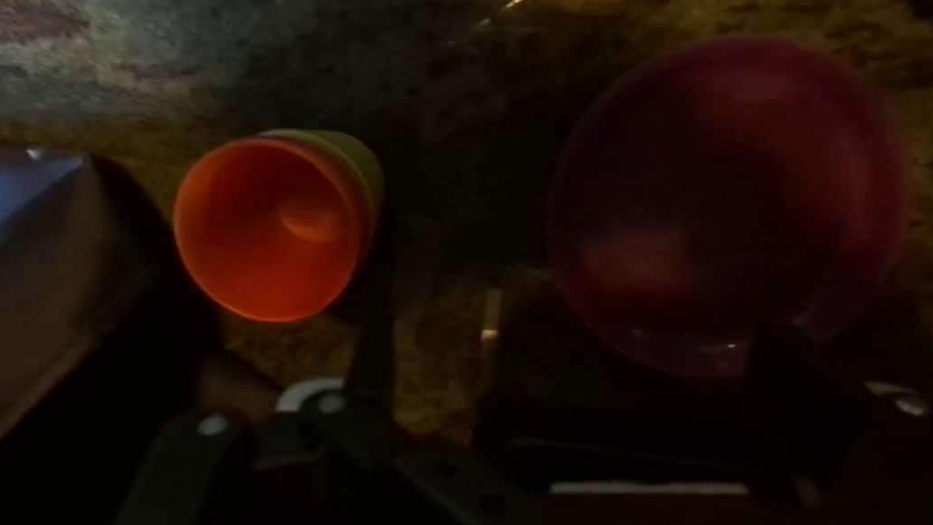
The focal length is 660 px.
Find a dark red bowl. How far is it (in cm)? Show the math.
Location: (728, 200)
Edge pixels: (557, 278), (891, 131)
Span in pixels = sqrt((891 - 557)^2 + (278 - 131)^2) = 365 px
True span: about 18.9 cm
Depth = focal length * true span / span in pixels = 660 * 18.9 / 365 = 34.2 cm
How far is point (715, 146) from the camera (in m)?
0.361
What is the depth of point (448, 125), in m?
0.372
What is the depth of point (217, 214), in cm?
28.8
